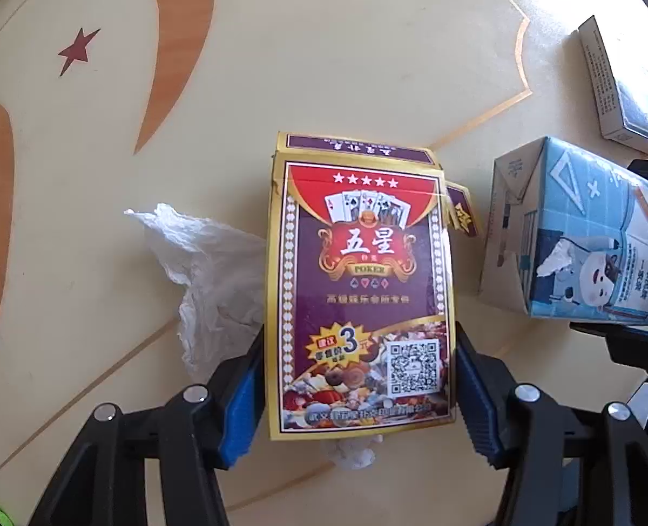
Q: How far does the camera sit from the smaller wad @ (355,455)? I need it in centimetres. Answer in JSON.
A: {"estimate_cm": 11.8}
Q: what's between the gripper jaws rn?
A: a purple and gold poker card box
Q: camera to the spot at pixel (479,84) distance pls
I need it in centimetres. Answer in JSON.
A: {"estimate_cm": 13.6}
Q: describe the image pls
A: A black gripper with blue pads is around a purple and gold poker card box over a cream patterned surface, with crumpled white tissue and other boxes nearby.
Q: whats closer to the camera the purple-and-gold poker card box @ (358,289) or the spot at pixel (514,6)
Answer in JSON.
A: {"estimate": "purple-and-gold poker card box @ (358,289)"}
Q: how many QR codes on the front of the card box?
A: There is one QR code.
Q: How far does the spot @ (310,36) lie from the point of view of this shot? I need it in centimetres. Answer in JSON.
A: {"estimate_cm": 13.6}
